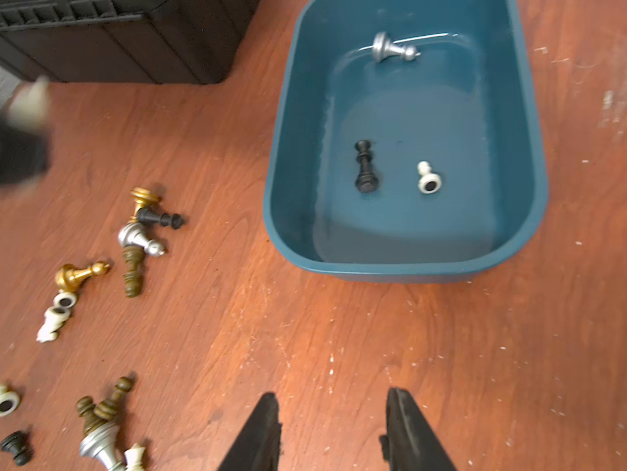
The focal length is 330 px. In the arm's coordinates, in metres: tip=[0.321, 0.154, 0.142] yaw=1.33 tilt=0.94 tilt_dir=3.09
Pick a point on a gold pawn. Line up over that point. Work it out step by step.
Gold pawn: pixel (70, 277)
Where the gripper would land: (393, 405)
Offset right in the picture ≈ -0.290 m
Offset up in the picture ≈ 0.095 m
Picture right, in the arm's axes = (cos(yaw), sin(yaw)) = (cos(1.33), sin(1.33)) = (0.238, 0.971)
Picture up, in the arm's axes = (-sin(yaw), cos(yaw)) = (-0.971, 0.238)
Move = offset right · picture right + offset up · picture up = -0.290 · (0.238, 0.971) + 0.095 · (-0.971, 0.238) = (-0.161, -0.259) m
Target = tip + move = (0.321, 0.154) + (-0.161, -0.259) = (0.160, -0.105) m
Length of the move = √((-0.161)² + (-0.259)²) = 0.305 m
Lined up already (within 0.02 m)? 0.305 ≥ 0.02, so no
